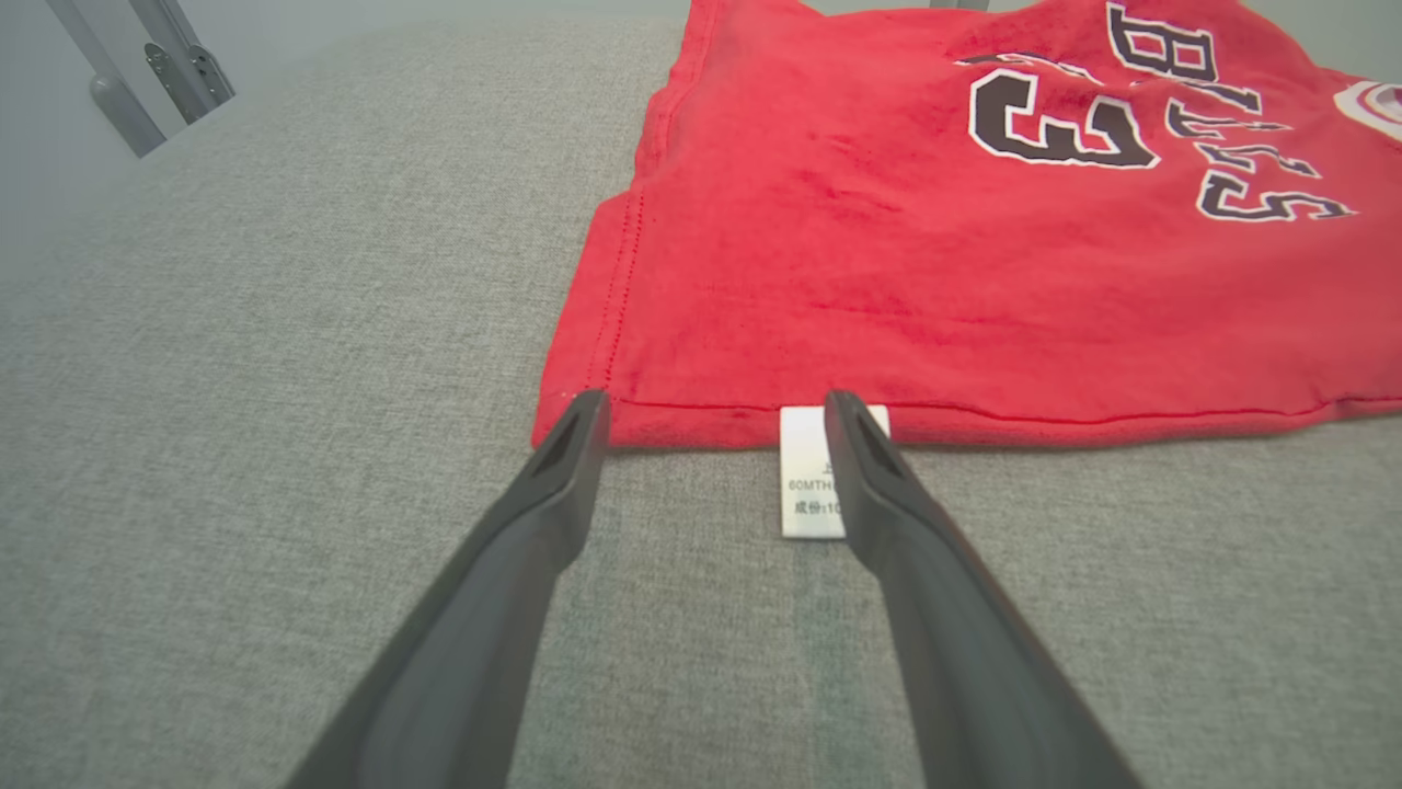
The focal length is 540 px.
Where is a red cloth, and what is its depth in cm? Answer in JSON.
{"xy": [1102, 275], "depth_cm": 16.2}
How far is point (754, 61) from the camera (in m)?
0.228
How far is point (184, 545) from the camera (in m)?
0.127
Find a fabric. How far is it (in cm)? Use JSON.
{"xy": [269, 368], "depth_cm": 15.6}
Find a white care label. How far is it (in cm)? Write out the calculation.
Pixel: (805, 467)
Edges: (811, 406), (812, 538)
Size in pixels = √((812 − 811)² + (538 − 406)²) = 132 px
True size ≈ 3.2 cm
Depth = focal length × true size ÷ size in pixels = 540 × 3.2 ÷ 132 = 13.1 cm
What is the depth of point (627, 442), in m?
0.134
